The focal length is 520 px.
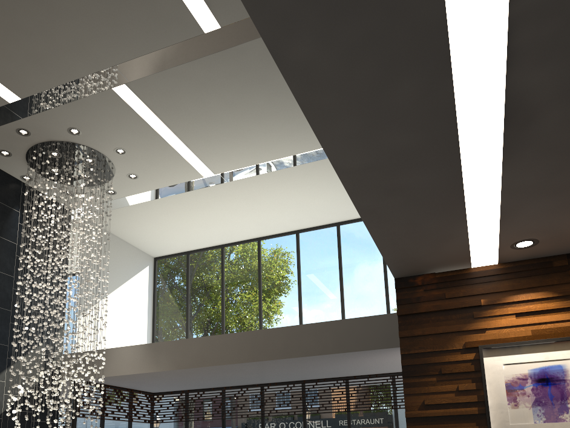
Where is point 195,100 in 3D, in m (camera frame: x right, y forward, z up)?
(-1.17, 7.37, 1.43)

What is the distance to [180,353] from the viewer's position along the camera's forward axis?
8229mm

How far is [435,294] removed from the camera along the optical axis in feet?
13.9

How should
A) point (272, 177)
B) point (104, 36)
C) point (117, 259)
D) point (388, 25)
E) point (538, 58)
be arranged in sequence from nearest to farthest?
point (388, 25) < point (538, 58) < point (104, 36) < point (272, 177) < point (117, 259)

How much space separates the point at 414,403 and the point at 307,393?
585cm

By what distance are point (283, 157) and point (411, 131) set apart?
6.09 meters

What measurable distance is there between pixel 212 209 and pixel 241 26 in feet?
14.2

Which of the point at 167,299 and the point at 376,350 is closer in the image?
the point at 376,350

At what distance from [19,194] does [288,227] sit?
4.93 m

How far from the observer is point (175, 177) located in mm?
9044

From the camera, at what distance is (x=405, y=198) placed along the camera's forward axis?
3157 mm

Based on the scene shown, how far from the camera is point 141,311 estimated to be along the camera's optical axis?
11170 mm

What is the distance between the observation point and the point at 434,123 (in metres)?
2.53

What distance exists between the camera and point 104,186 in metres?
8.57

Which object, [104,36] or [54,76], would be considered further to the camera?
[54,76]

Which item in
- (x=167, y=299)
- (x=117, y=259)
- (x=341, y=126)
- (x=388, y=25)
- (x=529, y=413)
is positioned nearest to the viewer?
(x=388, y=25)

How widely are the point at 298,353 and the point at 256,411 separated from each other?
2.92 metres

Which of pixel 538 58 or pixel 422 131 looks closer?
pixel 538 58

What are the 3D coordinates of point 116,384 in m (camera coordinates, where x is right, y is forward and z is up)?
(-3.21, 9.42, -3.17)

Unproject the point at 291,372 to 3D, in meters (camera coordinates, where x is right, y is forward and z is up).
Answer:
(0.12, 8.73, -2.70)

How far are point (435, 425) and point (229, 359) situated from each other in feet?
15.1

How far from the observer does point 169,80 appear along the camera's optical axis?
702 centimetres

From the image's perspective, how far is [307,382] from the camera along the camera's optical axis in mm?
9547
